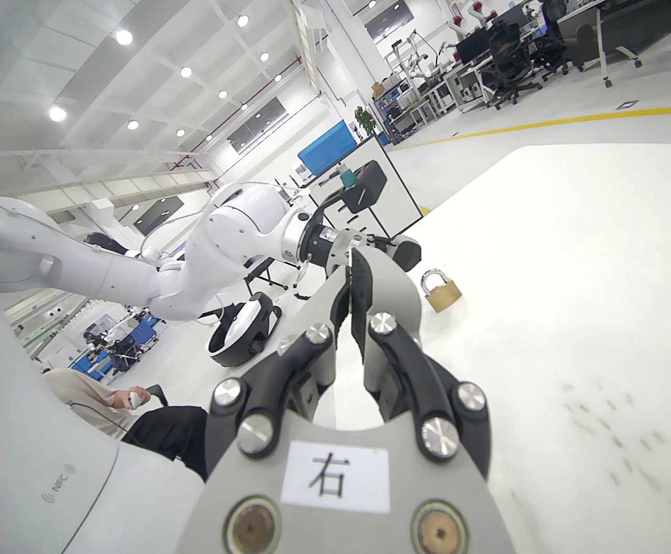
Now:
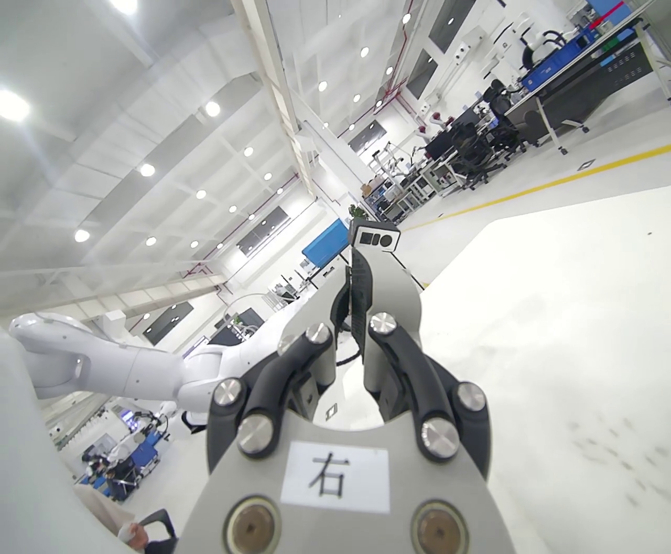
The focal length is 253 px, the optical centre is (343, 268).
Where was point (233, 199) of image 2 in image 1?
[223, 82]
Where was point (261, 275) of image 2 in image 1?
[253, 177]
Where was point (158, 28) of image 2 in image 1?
out of view
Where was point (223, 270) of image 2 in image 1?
[213, 167]
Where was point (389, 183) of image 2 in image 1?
[405, 86]
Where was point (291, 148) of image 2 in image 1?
[294, 22]
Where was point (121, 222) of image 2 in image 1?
[96, 101]
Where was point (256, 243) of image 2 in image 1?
[249, 139]
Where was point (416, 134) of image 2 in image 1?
[449, 26]
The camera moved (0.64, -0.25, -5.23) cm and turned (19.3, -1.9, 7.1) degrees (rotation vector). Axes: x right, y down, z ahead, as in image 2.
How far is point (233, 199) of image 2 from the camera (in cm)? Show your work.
Match in image 1: (223, 82)
Lens distortion: too large to triangulate
Depth: about 582.7 cm
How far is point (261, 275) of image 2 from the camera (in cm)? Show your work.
Match in image 1: (253, 177)
Lens distortion: small
Without the rotation = (253, 177) rotated by (-19.3, 1.9, -7.1) degrees = (262, 277)
Shift in y = 277 - 275 = 2 px, too small to triangulate
Depth: about 640.1 cm
